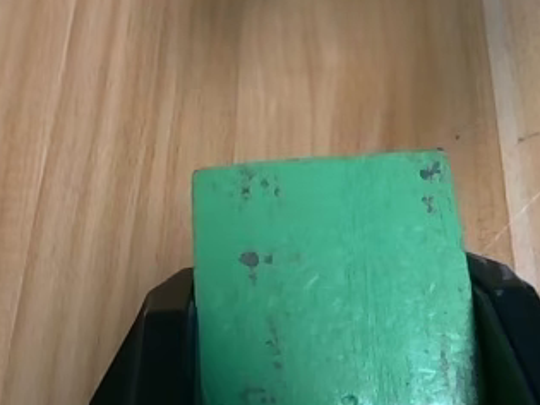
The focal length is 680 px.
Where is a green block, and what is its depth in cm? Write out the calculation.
Location: (336, 321)
Opposite edges: (196, 304), (468, 286)
Size in the image = √((468 − 196)² + (304 − 286)²) = 273 px
Real size ≈ 4.1 cm
Depth = focal length × real size / size in the image = 680 × 4.1 / 273 = 10.2 cm
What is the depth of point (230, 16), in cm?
23.0
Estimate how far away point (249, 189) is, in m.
0.109
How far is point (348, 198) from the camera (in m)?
0.107
